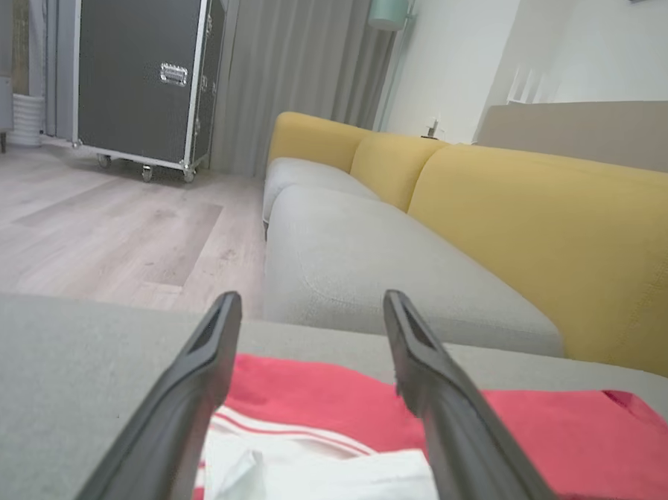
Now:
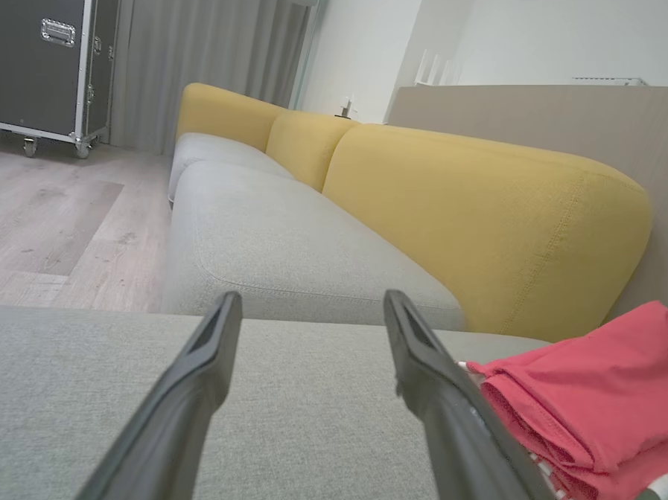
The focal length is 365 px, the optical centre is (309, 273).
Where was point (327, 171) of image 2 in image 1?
[413, 192]
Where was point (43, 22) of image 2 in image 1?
[162, 66]
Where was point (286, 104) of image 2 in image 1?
[370, 126]
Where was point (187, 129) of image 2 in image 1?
[278, 155]
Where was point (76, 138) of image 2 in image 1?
[184, 165]
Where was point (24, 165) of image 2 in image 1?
[143, 189]
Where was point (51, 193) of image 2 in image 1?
[164, 213]
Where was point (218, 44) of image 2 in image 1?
[307, 73]
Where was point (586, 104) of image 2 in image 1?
out of view
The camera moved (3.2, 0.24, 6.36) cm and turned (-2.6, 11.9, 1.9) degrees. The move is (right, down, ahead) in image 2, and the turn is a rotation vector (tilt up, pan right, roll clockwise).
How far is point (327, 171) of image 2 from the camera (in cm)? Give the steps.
Same point in image 1: (413, 192)
Lens distortion: small
Corrected for the turn = (413, 192) rotated by (2.6, -11.9, -1.9) degrees = (332, 175)
Parallax in x = 332 - 327 = 5 px, too small to triangulate
Depth by eye ≈ 167.9 cm
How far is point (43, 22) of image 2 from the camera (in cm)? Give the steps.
Same point in image 1: (162, 66)
Lens distortion: too large to triangulate
Depth by eye ≈ 182.2 cm
